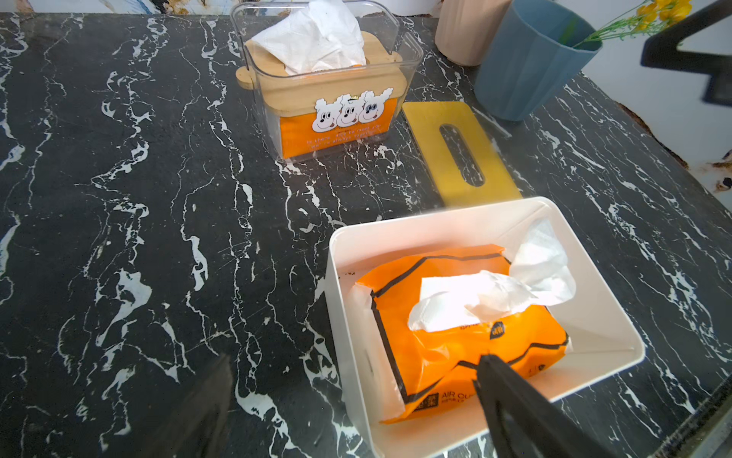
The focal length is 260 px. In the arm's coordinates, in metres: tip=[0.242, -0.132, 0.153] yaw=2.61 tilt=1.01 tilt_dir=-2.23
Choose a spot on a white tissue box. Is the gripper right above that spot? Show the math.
White tissue box: at (608, 347)
Where the gripper would land: (323, 376)
Offset right in the image: about 0.213 m
Offset up in the image: about 0.017 m
Image right, in the arm's axes = (cos(yaw), sin(yaw)) = (cos(2.61), sin(2.61)) = (-0.862, 0.507)
Image up, in the arm's axes = (-sin(yaw), cos(yaw)) = (-0.507, -0.862)
Move = offset right * image right + offset up * image up = 0.213 * (-0.862, 0.507) + 0.017 * (-0.507, -0.862) = (-0.192, 0.093) m
New position = tip + move = (0.242, -0.132) + (-0.192, 0.093) = (0.050, -0.039) m
Distance to move = sqrt((-0.192)^2 + 0.093^2) = 0.213 m
Lined up (within 0.02 m)? 0.213 >= 0.02, so no
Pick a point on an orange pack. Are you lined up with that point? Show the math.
Orange pack: at (433, 360)
Where the gripper would land: (323, 376)
Offset right in the image: about 0.053 m
Offset up in the image: about 0.005 m
Image right, in the arm's axes = (cos(yaw), sin(yaw)) = (cos(2.61), sin(2.61)) = (-0.862, 0.507)
Image up, in the arm's axes = (-sin(yaw), cos(yaw)) = (-0.507, -0.862)
Move = offset right * image right + offset up * image up = 0.053 * (-0.862, 0.507) + 0.005 * (-0.507, -0.862) = (-0.048, 0.023) m
New position = tip + move = (0.242, -0.132) + (-0.048, 0.023) = (0.194, -0.109) m
Distance to move = sqrt((-0.048)^2 + 0.023^2) = 0.053 m
Lined up (within 0.02 m)? 0.053 >= 0.02, so no
